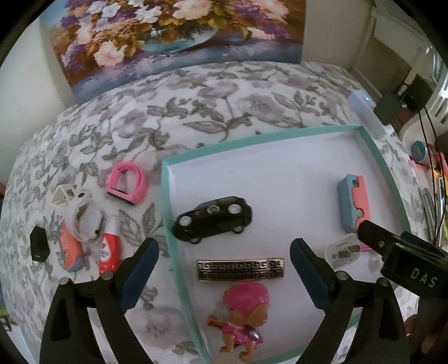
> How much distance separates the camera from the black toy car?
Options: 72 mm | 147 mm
147 mm
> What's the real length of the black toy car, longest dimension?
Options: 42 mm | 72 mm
72 mm
